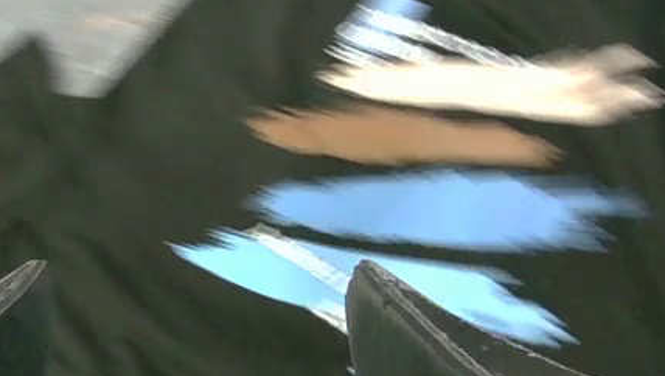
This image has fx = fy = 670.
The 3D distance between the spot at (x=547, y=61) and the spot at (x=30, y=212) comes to 35 cm.
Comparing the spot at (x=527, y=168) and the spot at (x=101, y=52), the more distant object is the spot at (x=101, y=52).
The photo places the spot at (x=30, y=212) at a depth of 44 cm.
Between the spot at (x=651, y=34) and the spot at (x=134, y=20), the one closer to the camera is the spot at (x=651, y=34).
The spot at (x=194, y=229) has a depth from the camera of 42 cm.
